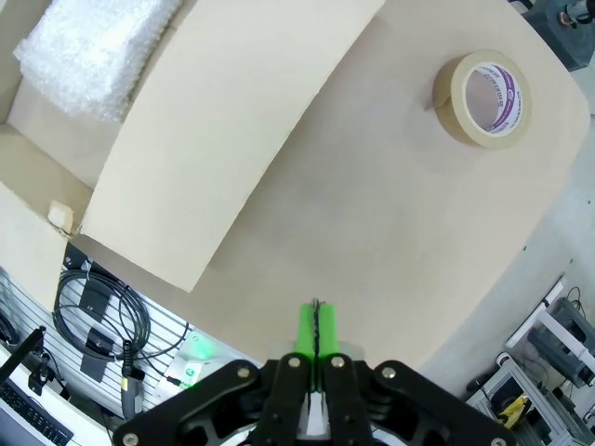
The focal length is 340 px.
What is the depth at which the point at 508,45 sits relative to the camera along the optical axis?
298mm

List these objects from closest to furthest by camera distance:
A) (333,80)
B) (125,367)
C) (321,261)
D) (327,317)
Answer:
(327,317), (333,80), (321,261), (125,367)

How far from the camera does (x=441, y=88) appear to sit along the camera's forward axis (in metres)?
0.311

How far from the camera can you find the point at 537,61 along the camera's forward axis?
0.982ft

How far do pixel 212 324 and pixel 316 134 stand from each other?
27.7cm

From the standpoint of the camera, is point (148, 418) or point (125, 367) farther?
point (125, 367)

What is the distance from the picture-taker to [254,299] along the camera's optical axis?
419mm

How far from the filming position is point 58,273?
0.305 m

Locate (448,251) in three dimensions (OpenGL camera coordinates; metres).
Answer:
(0.199, -0.023, -0.387)

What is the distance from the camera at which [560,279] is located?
1.021 metres

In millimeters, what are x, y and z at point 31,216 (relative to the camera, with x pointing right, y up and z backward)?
(-271, 17, -283)

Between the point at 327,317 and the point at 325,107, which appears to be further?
the point at 325,107

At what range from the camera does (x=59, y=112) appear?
351 millimetres

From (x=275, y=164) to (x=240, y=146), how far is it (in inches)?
3.89

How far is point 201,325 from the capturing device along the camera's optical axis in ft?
1.430

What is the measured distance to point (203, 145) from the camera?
270mm

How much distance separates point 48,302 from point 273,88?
34.0cm

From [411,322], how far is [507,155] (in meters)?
0.249

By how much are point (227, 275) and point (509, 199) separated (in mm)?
369

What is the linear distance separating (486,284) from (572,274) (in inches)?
42.59

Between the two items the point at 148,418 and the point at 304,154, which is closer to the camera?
the point at 148,418

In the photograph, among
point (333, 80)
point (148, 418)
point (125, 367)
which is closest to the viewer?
point (148, 418)

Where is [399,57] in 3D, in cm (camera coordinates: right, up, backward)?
(12.0, 19.1, -31.9)
